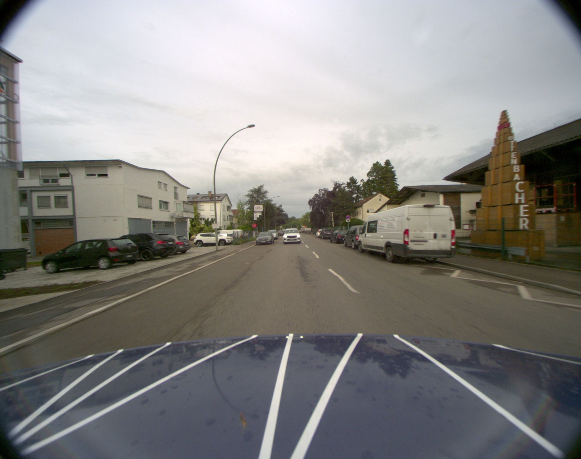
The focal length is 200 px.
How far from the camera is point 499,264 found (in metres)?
7.82

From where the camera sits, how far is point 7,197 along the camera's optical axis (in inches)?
464

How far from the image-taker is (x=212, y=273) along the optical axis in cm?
846

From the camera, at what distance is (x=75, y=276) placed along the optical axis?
359 inches

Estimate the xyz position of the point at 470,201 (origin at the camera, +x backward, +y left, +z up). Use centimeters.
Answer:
(-2120, -1859, 312)

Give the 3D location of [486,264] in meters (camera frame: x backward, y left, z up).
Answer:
(-8.04, -7.69, -1.28)

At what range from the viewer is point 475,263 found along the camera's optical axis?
326 inches

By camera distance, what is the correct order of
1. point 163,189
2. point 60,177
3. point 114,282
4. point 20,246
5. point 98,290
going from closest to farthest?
point 98,290, point 114,282, point 20,246, point 60,177, point 163,189

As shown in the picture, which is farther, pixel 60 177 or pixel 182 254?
pixel 60 177

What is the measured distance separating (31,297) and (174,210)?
27960 mm

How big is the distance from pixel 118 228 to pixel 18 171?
10232 millimetres

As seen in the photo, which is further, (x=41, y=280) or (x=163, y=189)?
(x=163, y=189)

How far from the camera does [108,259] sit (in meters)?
9.50

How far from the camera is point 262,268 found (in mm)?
8856

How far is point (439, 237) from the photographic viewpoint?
8.05 m

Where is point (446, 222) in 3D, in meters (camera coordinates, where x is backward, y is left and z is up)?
(-8.00, -6.07, 0.37)

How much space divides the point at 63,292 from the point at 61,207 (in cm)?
2394

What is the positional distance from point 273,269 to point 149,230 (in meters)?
23.9

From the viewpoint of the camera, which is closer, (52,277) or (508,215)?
(508,215)

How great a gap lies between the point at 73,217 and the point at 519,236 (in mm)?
34968

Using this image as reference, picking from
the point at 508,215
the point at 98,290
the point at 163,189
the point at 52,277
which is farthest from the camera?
the point at 163,189

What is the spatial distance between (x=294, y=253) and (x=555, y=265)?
37.3 feet

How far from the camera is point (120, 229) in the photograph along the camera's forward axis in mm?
21732
